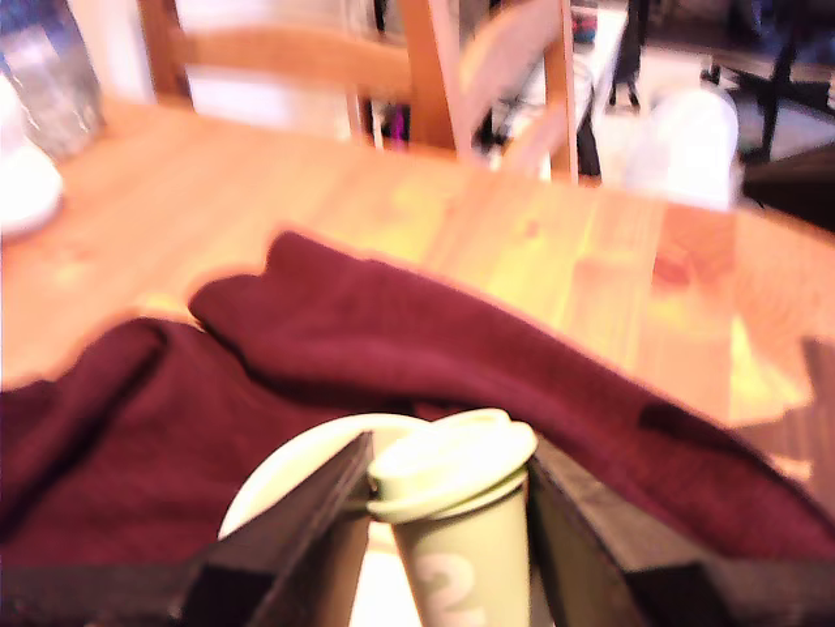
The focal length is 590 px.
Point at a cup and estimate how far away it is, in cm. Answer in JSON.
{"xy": [450, 480], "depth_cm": 10.5}
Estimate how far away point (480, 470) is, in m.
0.105
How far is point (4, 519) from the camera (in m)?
0.238
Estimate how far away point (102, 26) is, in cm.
58.3
